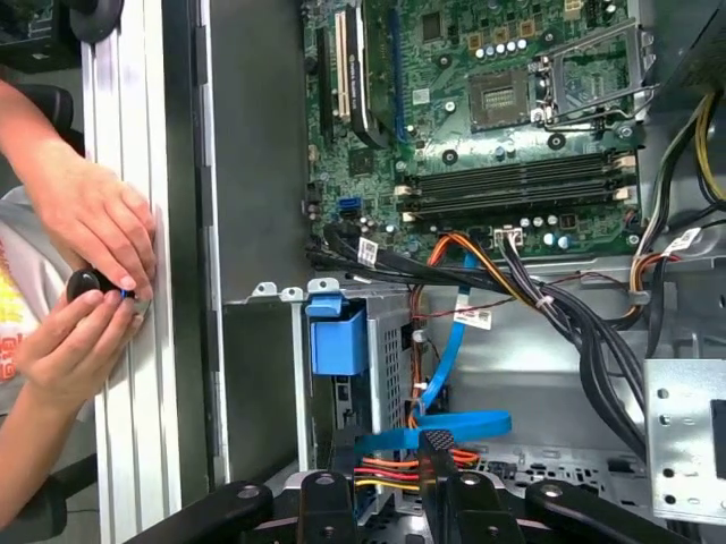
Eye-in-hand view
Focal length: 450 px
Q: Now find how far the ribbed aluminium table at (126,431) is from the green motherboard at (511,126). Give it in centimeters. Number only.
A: 48.3
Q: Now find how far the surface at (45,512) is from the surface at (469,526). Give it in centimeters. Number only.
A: 71.9
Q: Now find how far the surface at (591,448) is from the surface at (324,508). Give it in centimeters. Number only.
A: 29.4
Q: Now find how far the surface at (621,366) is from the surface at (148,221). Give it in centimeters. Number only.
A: 42.6
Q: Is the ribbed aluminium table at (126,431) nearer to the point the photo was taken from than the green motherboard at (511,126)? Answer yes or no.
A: No.
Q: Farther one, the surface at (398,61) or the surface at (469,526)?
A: surface at (398,61)
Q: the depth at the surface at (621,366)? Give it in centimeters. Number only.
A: 22.8
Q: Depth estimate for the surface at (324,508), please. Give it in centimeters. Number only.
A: 9.6
